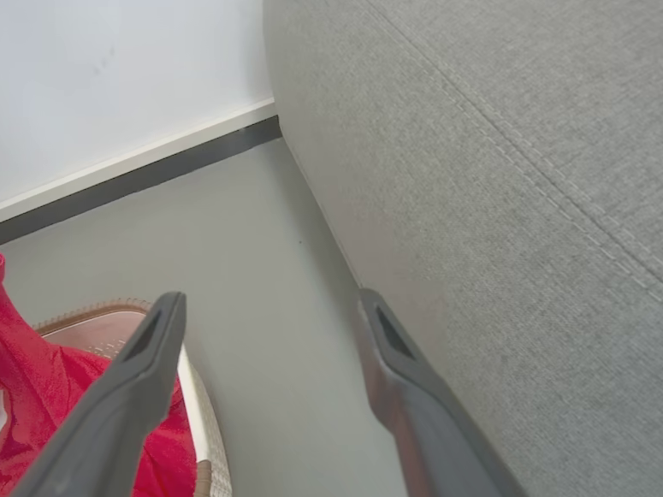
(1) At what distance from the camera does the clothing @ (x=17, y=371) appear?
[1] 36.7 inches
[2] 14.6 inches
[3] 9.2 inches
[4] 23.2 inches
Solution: [3] 9.2 inches
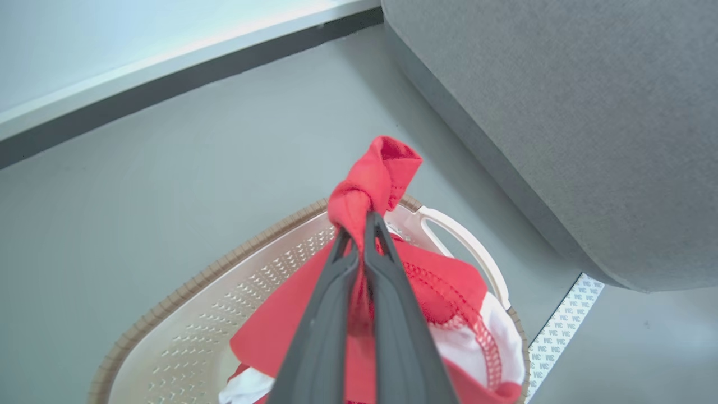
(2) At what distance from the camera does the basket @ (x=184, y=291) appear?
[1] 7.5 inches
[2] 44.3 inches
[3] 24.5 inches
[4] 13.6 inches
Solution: [1] 7.5 inches
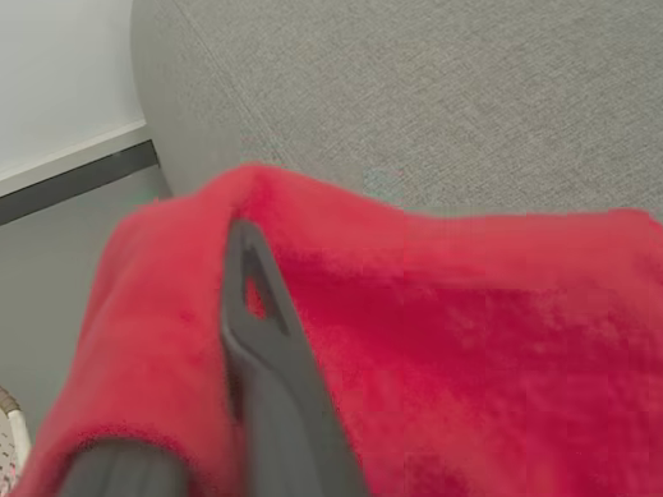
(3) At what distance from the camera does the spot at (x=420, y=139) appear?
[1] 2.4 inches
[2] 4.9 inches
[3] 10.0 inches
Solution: [3] 10.0 inches
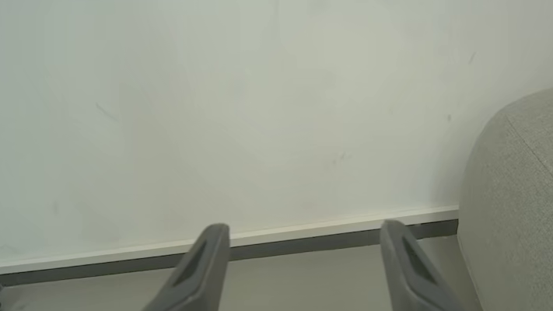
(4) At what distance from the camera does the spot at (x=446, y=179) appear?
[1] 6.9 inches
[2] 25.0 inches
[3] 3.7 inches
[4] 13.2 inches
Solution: [2] 25.0 inches
